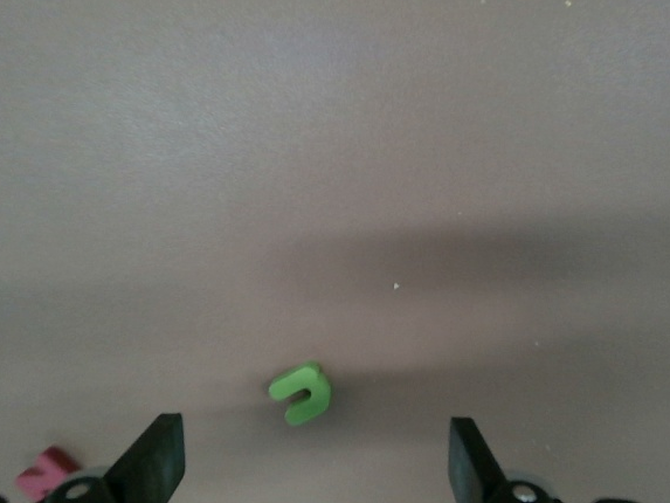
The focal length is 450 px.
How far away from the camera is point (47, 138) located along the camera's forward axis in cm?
20.1

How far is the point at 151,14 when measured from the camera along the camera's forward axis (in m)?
0.191

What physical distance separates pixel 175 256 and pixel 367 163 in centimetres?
9.5

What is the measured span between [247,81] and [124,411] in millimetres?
164

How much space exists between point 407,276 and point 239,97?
0.345ft

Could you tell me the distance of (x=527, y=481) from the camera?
0.346ft

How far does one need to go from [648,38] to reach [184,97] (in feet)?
0.630

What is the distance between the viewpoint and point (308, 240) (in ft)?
0.656

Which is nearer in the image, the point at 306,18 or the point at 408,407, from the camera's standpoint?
the point at 306,18

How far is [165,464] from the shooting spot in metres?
0.134

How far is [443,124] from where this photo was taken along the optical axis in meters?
0.189

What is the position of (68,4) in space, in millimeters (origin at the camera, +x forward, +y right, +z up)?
(192, -110, 103)

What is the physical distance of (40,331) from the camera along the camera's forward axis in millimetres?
215

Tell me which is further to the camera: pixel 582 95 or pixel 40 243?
pixel 40 243

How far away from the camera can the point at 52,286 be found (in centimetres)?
21.1

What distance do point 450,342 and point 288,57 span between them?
14.2 cm

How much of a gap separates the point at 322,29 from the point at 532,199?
0.371ft

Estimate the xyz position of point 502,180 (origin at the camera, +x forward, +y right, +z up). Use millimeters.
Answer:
(191, 71, 30)

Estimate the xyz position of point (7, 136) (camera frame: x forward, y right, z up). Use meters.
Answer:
(0.202, -0.143, 0.050)

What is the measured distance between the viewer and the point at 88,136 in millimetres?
200

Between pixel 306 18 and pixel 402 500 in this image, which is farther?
pixel 402 500
